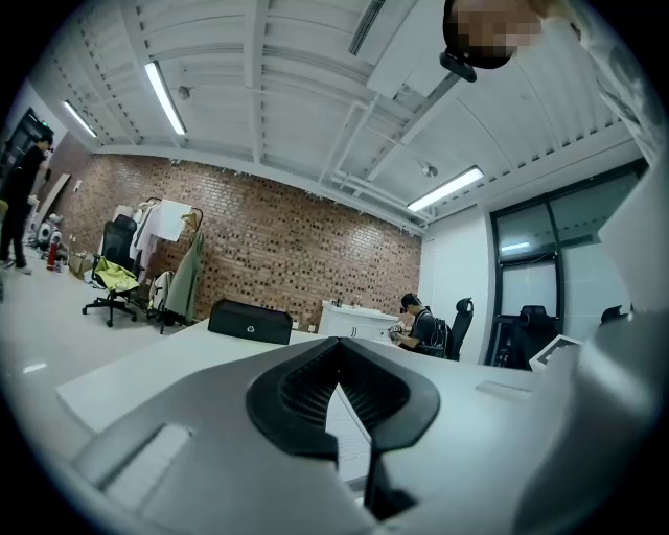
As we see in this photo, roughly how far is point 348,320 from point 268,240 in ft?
5.072

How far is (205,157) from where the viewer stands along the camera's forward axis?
1.863m

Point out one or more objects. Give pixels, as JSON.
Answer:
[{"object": "book", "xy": [350, 439]}]

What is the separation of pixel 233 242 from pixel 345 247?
1669 mm

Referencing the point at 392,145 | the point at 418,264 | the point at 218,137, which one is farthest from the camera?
the point at 418,264

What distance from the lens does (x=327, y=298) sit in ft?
7.550

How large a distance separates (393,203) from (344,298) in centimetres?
176.4

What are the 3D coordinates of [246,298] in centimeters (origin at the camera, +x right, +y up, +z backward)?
(-122.2, -45.7, -194.7)

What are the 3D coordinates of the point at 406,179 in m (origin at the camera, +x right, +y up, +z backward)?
(1.098, 1.348, -2.178)

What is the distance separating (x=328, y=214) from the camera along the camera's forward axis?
2474 millimetres

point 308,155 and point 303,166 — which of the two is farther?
point 303,166

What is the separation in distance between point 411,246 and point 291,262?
230.0 centimetres

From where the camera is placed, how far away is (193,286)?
4.901 feet

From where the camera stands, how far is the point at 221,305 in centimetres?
40.9

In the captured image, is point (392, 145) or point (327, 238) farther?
point (327, 238)

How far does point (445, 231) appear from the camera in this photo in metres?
2.521

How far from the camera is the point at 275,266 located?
6.954 feet

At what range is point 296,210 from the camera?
231.0 centimetres
